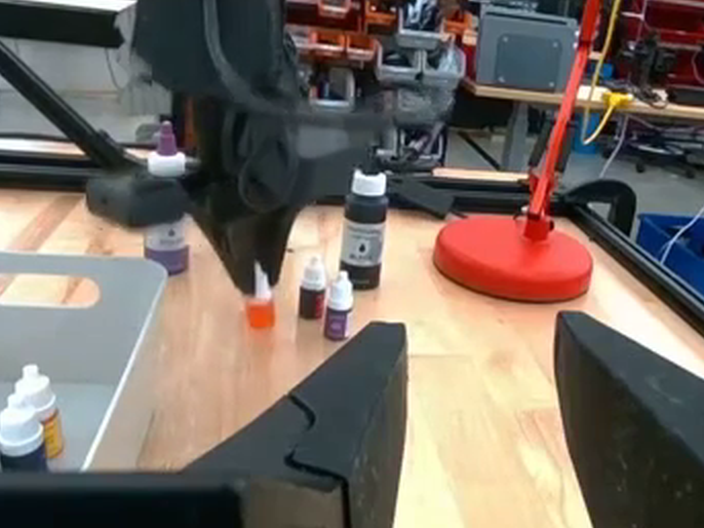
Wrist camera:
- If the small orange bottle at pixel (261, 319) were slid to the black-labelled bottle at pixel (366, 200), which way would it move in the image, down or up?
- up
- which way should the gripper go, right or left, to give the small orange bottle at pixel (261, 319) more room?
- right
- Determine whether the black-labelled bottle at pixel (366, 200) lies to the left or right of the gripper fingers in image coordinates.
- left
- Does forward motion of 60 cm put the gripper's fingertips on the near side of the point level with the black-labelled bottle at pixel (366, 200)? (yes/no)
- no
